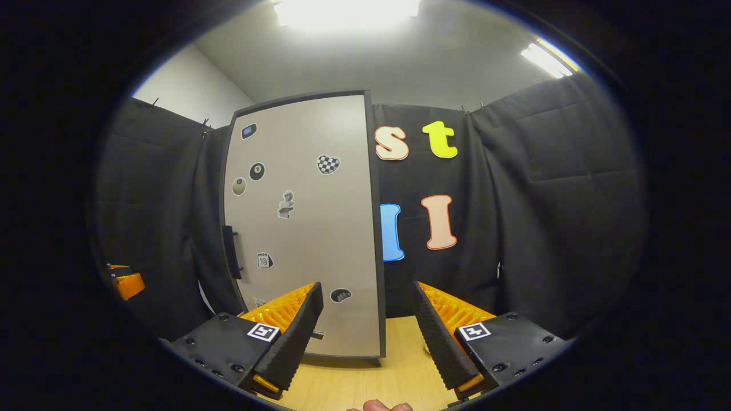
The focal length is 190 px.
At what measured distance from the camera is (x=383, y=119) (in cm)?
91.4

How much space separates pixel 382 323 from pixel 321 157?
449 mm

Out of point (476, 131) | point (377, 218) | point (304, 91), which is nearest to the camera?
point (377, 218)

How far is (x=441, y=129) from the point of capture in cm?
92.2

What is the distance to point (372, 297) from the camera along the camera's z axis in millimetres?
353

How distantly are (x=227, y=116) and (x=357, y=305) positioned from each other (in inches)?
112.78

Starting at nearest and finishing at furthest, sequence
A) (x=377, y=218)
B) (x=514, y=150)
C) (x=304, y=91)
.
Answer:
1. (x=377, y=218)
2. (x=514, y=150)
3. (x=304, y=91)

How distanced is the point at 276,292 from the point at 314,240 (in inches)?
7.43

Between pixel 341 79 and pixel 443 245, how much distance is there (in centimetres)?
233.2

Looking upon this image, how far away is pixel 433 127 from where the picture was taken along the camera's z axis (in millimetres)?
920

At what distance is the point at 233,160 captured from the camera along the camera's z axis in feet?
1.171

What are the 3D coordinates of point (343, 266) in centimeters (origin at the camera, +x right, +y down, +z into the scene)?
(-4.7, 13.0, 35.4)

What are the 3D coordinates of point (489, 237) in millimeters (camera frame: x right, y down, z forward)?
(603, 151, 737)

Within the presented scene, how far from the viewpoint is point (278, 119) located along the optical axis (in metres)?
0.359

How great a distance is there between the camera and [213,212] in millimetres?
826

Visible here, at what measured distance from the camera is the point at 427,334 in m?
0.087

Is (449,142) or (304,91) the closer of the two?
(449,142)

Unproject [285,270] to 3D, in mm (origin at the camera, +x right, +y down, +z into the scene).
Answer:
(-179, 153, 356)

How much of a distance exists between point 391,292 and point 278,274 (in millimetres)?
803

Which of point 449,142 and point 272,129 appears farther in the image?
point 449,142

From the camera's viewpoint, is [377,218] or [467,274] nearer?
[377,218]

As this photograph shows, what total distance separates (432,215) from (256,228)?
0.830 metres

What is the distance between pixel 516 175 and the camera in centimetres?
59.4
